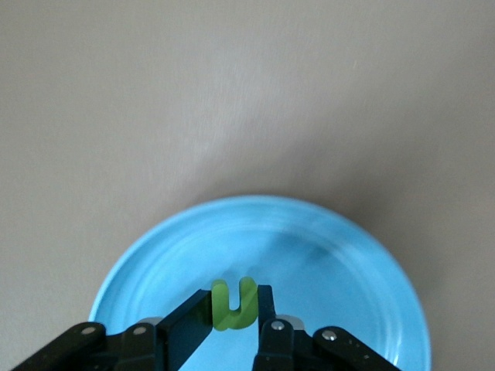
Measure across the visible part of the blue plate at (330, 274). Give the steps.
Physical span ≈ 16.5 cm
Opposite edges: (122, 256), (414, 293)
Span in pixels = √((414 - 122)² + (293 - 256)²) = 294 px
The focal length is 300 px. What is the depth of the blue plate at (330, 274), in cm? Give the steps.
Distance = focal length × physical span / span in pixels = 300 × 16.5 / 294 = 16.8 cm
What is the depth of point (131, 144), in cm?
18.4
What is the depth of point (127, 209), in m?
0.19
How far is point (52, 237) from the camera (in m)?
0.19
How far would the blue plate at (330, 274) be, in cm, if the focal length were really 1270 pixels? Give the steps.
Distance = focal length × physical span / span in pixels = 1270 × 16.5 / 294 = 71.3 cm
